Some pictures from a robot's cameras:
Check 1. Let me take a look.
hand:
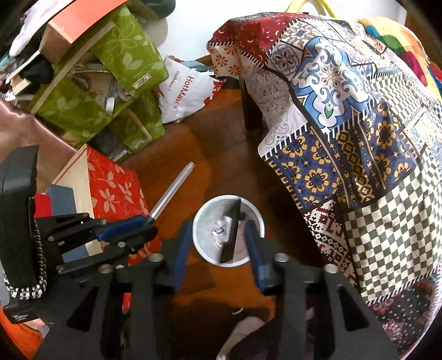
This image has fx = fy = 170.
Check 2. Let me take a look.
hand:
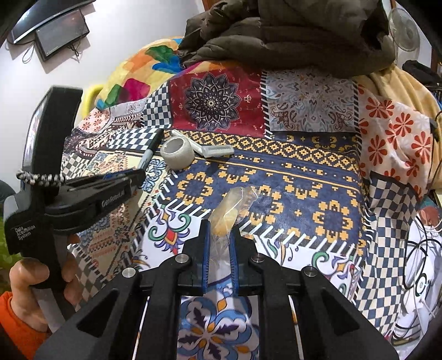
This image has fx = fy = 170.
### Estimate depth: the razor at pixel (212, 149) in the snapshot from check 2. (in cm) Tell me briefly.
I'd estimate 17.8 cm.

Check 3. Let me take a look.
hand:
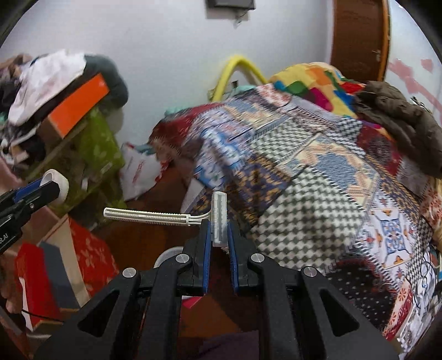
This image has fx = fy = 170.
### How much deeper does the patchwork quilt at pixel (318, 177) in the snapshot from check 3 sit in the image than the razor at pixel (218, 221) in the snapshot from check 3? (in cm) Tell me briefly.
That's about 21.4 cm.

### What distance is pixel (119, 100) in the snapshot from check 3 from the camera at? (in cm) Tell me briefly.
It's 73.3 cm away.

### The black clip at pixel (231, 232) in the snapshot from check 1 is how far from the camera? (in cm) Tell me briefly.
Around 56.8 cm.

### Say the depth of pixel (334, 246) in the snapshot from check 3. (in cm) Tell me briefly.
Its depth is about 26.0 cm.

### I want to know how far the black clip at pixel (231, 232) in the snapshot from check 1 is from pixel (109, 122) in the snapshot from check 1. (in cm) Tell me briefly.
Around 56.8 cm, point to point.

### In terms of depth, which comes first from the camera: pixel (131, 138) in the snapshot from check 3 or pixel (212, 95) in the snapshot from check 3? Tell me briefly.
Looks like pixel (131, 138) in the snapshot from check 3.

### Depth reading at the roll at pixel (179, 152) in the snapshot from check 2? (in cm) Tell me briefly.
Roughly 18.5 cm.

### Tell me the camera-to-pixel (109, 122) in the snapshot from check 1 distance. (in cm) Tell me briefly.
Roughly 47.3 cm.

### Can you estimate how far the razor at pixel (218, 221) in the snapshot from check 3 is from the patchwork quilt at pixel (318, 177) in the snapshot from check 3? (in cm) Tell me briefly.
31.7 cm

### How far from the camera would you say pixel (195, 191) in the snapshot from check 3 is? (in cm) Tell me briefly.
42.3 cm or so.

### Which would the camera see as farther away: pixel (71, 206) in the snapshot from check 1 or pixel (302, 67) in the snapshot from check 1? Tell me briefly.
Pixel (71, 206) in the snapshot from check 1 is farther.

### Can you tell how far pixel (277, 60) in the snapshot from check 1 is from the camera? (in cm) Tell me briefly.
Estimated at 22.5 cm.

